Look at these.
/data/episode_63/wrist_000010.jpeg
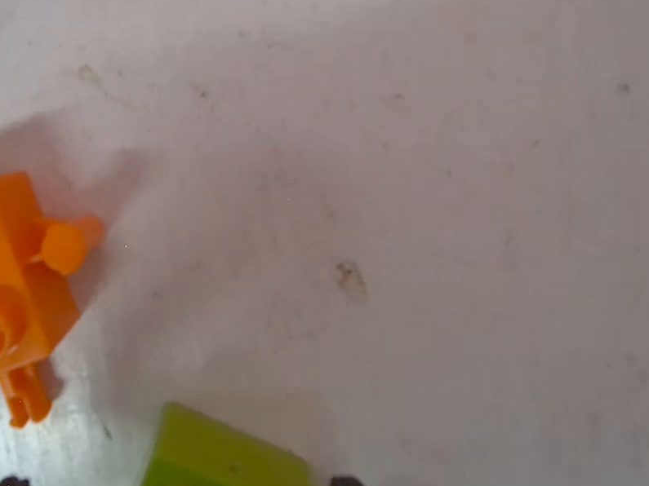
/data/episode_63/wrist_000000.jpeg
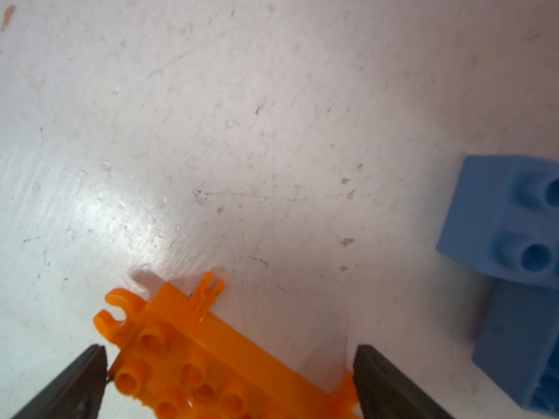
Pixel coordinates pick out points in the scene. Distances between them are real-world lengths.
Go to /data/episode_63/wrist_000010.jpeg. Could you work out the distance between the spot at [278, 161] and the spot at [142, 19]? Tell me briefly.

Roughly 3.8 centimetres in a straight line.

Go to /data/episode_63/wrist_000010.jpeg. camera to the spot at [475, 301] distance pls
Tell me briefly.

Depth: 12.0 centimetres.

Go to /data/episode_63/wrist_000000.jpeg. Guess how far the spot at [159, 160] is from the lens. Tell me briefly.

Depth: 9.6 centimetres.

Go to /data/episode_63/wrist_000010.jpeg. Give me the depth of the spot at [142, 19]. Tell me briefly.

That's 10.0 centimetres.

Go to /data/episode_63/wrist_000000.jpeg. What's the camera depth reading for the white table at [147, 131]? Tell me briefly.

Estimated at 9.4 centimetres.

